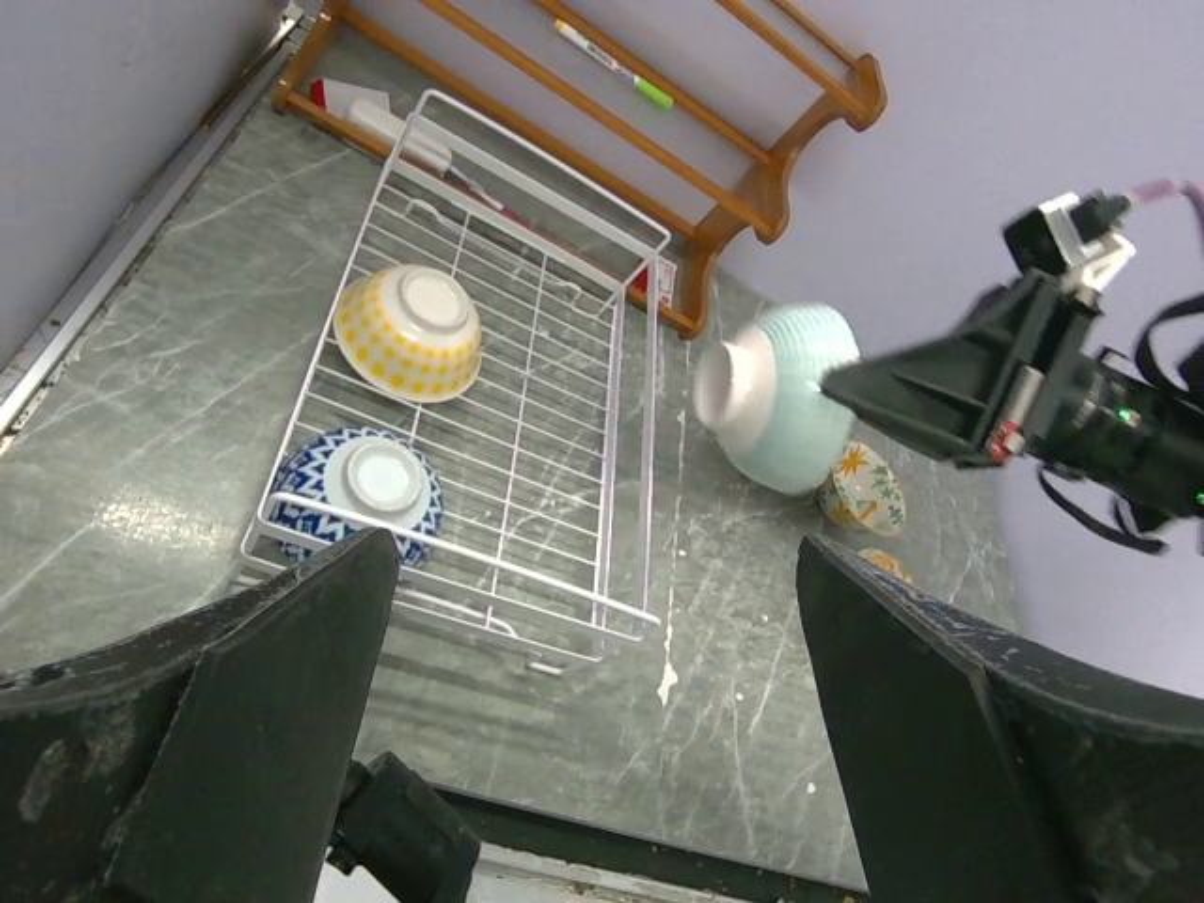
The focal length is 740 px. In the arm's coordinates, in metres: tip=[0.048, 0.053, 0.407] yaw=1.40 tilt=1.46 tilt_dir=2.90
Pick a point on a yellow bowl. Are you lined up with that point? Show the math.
Yellow bowl: pixel (407, 324)
Going straight down, the gripper lands at: (232, 790)
Offset right in the picture ~ 0.024 m
Offset up in the picture ~ 0.308 m
Picture right, in the arm's axes = (cos(yaw), sin(yaw)) = (cos(1.40), sin(1.40)) = (0.170, 0.985)
Picture up, in the arm's axes = (-sin(yaw), cos(yaw)) = (-0.985, 0.170)
Move = offset right * picture right + offset up * picture up = 0.024 * (0.170, 0.985) + 0.308 * (-0.985, 0.170) = (-0.299, 0.076) m
Goal = tip + move = (0.048, 0.053) + (-0.299, 0.076) = (-0.251, 0.129) m
Distance to move = sqrt((-0.299)**2 + 0.076**2) = 0.309 m
Lined up (within 0.02 m)? 0.309 >= 0.02, so no
